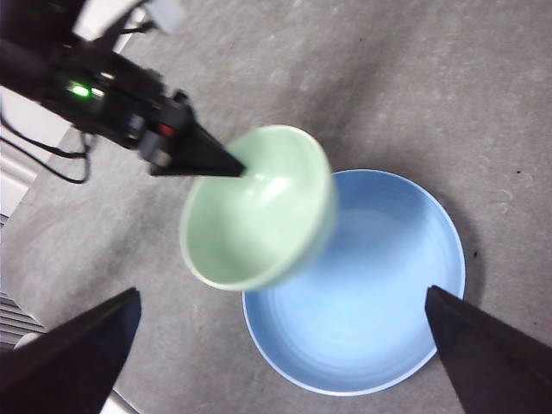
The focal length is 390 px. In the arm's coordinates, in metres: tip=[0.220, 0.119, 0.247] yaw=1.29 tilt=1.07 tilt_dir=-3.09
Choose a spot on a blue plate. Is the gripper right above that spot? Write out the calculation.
Blue plate: pixel (341, 328)
Going straight down, the gripper lands at: (439, 400)
Offset right in the picture ≈ -0.065 m
Offset up in the picture ≈ 0.059 m
Picture right, in the arm's axes = (cos(yaw), sin(yaw)) = (cos(1.29), sin(1.29)) = (0.277, 0.961)
Picture up, in the arm's axes = (-sin(yaw), cos(yaw)) = (-0.961, 0.277)
Move = offset right × picture right + offset up × picture up = -0.065 × (0.277, 0.961) + 0.059 × (-0.961, 0.277) = (-0.075, -0.046) m
Target = tip + move = (0.220, 0.119) + (-0.075, -0.046) = (0.145, 0.073) m
Distance to move = √((-0.075)² + (-0.046)²) = 0.088 m
Lined up (within 0.02 m)? 0.088 ≥ 0.02, so no
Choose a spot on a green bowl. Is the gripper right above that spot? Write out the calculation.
Green bowl: pixel (254, 228)
Going straight down, the gripper lands at: (439, 400)
Offset right in the picture ≈ -0.118 m
Offset up in the picture ≈ 0.141 m
Picture right, in the arm's axes = (cos(yaw), sin(yaw)) = (cos(1.29), sin(1.29)) = (0.277, 0.961)
Picture up, in the arm's axes = (-sin(yaw), cos(yaw)) = (-0.961, 0.277)
Move = offset right × picture right + offset up × picture up = -0.118 × (0.277, 0.961) + 0.141 × (-0.961, 0.277) = (-0.168, -0.074) m
Target = tip + move = (0.220, 0.119) + (-0.168, -0.074) = (0.052, 0.045) m
Distance to move = √((-0.168)² + (-0.074)²) = 0.184 m
Lined up (within 0.02 m)? 0.184 ≥ 0.02, so no
